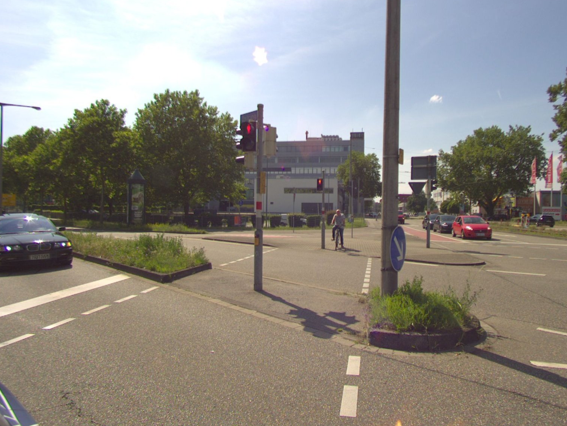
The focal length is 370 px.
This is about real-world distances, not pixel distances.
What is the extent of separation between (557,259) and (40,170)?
5251cm

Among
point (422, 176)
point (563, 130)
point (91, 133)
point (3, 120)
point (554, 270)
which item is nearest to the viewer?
point (554, 270)

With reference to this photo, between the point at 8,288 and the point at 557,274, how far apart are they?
12.8 m

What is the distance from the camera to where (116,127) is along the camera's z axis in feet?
133

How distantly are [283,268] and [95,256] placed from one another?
5665mm

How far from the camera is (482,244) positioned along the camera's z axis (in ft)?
62.4

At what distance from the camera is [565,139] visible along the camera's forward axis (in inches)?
1923

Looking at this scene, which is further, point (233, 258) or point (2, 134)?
point (2, 134)

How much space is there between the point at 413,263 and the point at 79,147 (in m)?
35.2

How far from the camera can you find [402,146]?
484cm

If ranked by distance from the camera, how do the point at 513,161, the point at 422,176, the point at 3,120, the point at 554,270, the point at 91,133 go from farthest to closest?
the point at 513,161 → the point at 91,133 → the point at 3,120 → the point at 422,176 → the point at 554,270

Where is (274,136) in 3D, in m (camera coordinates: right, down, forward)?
(-0.18, -1.42, 7.18)

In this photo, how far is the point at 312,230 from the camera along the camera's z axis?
35.6 metres

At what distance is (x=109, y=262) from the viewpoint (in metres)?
9.43

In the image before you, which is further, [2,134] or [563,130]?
[563,130]

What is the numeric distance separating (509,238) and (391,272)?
18665 millimetres

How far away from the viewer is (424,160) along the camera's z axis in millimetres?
17867

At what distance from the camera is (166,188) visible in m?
40.4

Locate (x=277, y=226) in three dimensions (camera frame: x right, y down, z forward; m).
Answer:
(-0.61, 1.40, 40.33)

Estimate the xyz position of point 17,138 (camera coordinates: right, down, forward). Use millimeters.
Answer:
(-50812, -13736, 73250)

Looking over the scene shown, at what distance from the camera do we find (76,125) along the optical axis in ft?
127

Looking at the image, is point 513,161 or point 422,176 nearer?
point 422,176

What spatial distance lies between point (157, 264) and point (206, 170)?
36.5 meters
